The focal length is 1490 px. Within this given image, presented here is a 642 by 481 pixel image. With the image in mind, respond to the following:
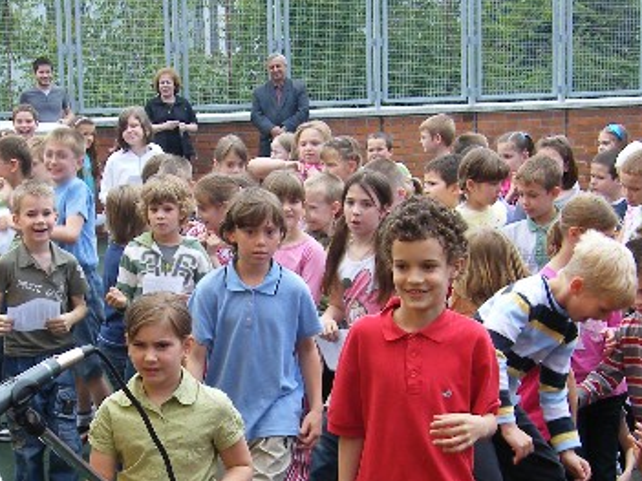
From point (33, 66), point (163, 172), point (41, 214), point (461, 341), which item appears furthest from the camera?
point (33, 66)

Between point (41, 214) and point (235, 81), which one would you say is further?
point (235, 81)

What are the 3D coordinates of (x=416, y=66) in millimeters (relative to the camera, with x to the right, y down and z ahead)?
(1195, -2182, 18983)

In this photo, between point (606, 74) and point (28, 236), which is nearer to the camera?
point (28, 236)

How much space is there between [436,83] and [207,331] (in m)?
13.6

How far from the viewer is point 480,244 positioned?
585 cm

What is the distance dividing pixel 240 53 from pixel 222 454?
1396 cm

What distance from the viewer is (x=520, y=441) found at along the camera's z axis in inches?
192

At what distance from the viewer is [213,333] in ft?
19.1

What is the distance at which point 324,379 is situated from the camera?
7.15m

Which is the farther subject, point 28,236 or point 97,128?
point 97,128

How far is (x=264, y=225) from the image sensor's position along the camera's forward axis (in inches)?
225

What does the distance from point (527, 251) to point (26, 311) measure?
98.9 inches

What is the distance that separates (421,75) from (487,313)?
13842mm

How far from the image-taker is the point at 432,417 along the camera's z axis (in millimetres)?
4260

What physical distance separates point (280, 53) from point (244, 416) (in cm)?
1291

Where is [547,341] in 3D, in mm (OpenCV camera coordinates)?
(812, 361, 5343)

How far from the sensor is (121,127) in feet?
43.0

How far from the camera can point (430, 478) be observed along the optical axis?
13.9 feet

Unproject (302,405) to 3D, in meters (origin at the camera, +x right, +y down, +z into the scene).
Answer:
(-0.08, 0.71, 6.37)

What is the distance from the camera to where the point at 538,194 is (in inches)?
298

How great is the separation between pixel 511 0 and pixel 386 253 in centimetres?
1541

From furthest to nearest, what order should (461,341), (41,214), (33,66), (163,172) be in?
(33,66) > (163,172) > (41,214) > (461,341)
